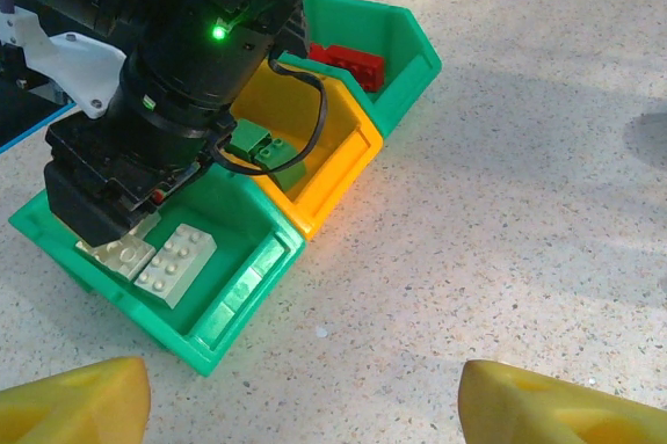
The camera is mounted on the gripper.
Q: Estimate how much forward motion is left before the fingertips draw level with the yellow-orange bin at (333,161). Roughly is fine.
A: 28 centimeters
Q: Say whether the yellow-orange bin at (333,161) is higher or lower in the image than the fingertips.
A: Higher
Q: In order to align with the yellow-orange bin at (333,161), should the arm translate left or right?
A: Right
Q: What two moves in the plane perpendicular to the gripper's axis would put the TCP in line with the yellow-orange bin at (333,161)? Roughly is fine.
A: Right: 2 centimeters, down: 5 centimeters
